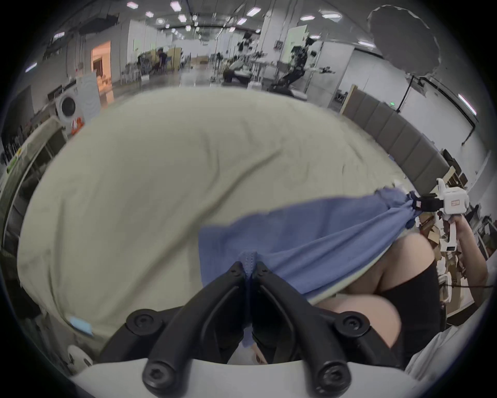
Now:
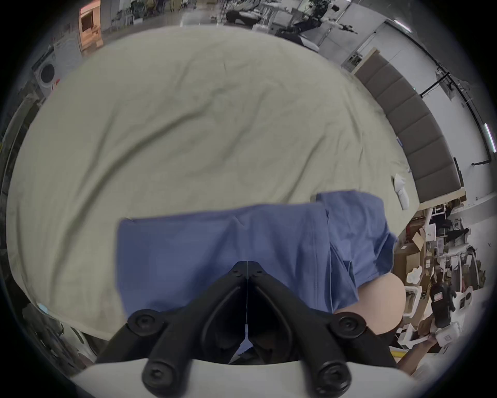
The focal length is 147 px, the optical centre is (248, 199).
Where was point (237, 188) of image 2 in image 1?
[319, 191]
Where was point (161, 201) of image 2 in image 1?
[286, 197]
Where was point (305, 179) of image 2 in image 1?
[345, 187]
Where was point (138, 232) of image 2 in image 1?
[280, 213]
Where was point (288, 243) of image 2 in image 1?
[354, 211]
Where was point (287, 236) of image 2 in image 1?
[352, 208]
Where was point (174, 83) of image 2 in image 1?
[251, 134]
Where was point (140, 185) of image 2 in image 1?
[269, 189]
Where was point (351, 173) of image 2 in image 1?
[365, 183]
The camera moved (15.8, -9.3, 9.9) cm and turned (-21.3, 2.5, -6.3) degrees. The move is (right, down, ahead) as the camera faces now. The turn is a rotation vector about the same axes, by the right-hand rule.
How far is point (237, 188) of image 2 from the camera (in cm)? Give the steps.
Match in image 1: (319, 191)
Lens distortion: too large to triangulate
Depth by eye ~ 17.1 cm
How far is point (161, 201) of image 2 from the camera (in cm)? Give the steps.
Match in image 1: (286, 197)
Lens distortion: too large to triangulate
Depth by eye ~ 14.3 cm
